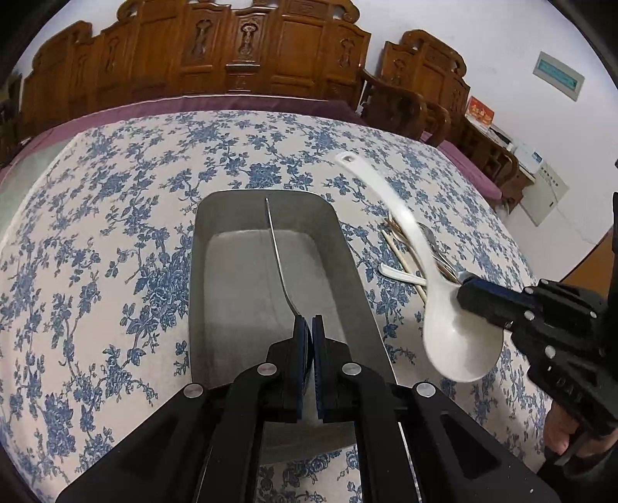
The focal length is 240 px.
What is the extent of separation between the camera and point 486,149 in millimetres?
1021

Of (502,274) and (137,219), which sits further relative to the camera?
(502,274)

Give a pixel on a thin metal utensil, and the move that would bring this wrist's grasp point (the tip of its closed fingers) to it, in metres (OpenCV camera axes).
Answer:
[275, 248], offset (-0.033, -0.050, 0.108)

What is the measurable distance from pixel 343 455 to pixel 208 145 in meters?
0.440

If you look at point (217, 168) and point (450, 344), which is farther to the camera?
point (217, 168)

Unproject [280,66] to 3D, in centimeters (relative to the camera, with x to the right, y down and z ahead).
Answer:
(-13.3, -91.7, 82.5)

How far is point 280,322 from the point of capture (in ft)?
0.642

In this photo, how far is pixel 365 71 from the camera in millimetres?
861

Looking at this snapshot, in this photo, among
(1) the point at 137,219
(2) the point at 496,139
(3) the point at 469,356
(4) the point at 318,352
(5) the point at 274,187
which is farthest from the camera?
(2) the point at 496,139

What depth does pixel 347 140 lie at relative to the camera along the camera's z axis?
17.89 inches

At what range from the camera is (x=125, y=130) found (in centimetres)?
33.1

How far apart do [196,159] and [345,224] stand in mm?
239

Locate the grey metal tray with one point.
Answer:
(199,271)

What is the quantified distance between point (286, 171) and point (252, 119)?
0.711 feet

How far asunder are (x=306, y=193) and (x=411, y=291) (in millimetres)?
158

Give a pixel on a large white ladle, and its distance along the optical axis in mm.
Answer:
(456, 341), 121 mm

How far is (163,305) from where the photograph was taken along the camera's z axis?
0.177 m

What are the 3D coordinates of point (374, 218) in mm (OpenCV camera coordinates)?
(89, -62, 312)

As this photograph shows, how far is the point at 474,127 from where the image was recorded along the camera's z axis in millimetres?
1060

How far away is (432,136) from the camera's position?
706 mm
